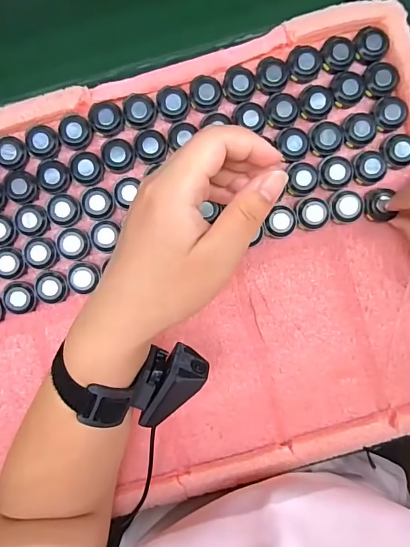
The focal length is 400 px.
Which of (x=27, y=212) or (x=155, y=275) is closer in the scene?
(x=155, y=275)

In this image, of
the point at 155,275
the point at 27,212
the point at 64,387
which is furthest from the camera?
the point at 27,212

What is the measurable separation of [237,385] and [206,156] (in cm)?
23.9

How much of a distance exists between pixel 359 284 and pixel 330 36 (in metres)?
0.224

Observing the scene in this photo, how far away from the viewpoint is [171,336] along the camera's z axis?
37.3 cm

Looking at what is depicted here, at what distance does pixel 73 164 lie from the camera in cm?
35.3

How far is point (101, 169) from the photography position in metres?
0.355

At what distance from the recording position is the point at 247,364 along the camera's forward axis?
37.4cm

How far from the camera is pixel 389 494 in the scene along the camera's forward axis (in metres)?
0.442

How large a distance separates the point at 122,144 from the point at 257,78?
0.133 meters

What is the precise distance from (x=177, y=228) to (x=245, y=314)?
19.3 centimetres

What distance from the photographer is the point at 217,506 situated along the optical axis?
1.028 feet

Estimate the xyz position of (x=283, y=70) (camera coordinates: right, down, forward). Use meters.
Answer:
(0.069, -0.180, 0.363)

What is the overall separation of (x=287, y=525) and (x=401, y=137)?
33.1cm

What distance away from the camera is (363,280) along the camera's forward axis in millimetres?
380

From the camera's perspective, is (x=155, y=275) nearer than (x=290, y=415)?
Yes

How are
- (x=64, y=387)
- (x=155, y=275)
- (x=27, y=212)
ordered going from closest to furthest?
(x=155, y=275) → (x=64, y=387) → (x=27, y=212)

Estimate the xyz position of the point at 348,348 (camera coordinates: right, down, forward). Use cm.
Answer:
(13.1, 7.0, 37.9)

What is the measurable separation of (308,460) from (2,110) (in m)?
0.411

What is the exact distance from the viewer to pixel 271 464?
14.17 inches

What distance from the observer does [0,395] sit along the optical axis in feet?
1.184

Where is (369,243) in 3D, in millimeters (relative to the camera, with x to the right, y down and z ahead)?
(150, -27, 381)
